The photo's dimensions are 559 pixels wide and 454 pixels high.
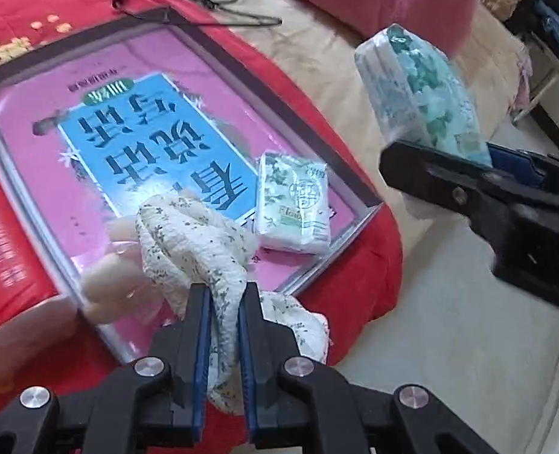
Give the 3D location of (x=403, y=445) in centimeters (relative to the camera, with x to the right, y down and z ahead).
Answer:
(2.6, 4.4, 6.3)

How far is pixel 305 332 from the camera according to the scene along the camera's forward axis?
13.7 cm

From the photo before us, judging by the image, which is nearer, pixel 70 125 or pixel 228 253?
pixel 228 253

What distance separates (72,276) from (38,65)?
209 mm

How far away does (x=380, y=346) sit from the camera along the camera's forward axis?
0.816 metres

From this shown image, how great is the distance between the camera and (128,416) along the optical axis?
0.204 ft

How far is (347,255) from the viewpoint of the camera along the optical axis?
0.984 feet

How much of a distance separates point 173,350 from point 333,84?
1.254ft

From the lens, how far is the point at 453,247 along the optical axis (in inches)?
40.74

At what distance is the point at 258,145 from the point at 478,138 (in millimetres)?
209

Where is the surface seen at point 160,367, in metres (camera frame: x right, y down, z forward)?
(-0.026, 0.033, 0.078)

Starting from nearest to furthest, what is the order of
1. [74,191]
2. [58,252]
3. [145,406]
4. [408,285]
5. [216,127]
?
[145,406]
[58,252]
[74,191]
[216,127]
[408,285]

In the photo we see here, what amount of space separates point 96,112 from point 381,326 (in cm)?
76.3

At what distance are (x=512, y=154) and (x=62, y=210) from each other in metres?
0.281

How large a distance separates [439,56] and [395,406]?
13.6cm

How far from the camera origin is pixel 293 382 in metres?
0.078

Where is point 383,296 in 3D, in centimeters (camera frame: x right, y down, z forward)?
(9.6, 6.4, 32.6)

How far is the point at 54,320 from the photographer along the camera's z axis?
0.541ft

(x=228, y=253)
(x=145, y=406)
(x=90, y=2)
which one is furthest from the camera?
(x=90, y=2)

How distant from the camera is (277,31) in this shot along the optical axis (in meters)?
0.423

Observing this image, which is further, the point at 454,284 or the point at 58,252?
the point at 454,284

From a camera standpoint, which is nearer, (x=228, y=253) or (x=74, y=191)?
(x=228, y=253)

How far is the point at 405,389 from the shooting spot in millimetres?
75
